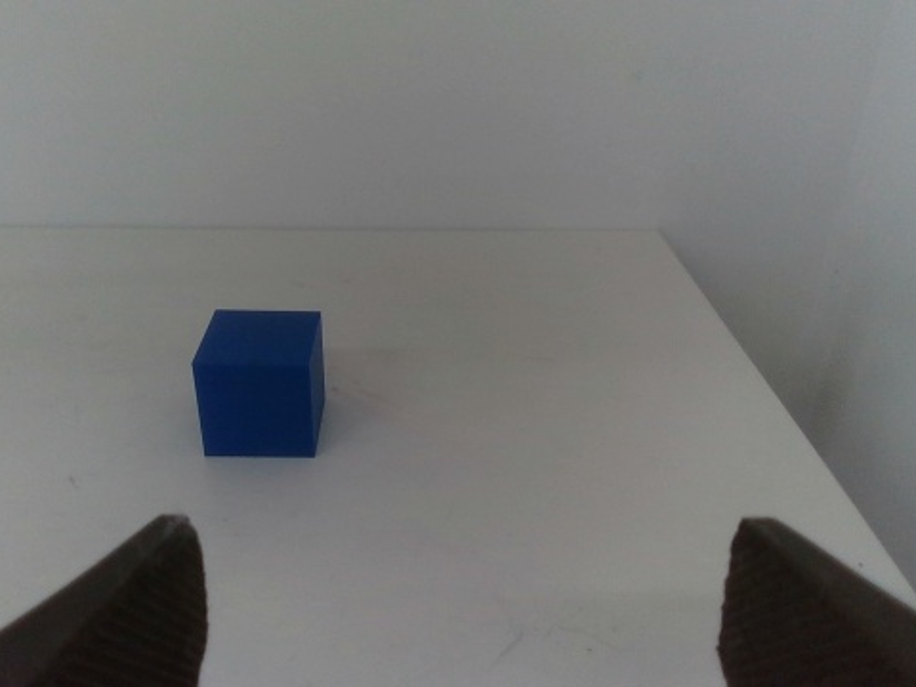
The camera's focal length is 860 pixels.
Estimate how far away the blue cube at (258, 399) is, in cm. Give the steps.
Physical size: about 6.9 cm
Edge pixels: (258, 312), (258, 457)
Size in pixels = 457 - 312 = 145 px
Distance = focal length * physical size / size in pixels = 860 * 6.9 / 145 = 40.9 cm
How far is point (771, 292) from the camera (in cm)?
70.3
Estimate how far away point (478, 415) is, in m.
0.444
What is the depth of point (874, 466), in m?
0.627
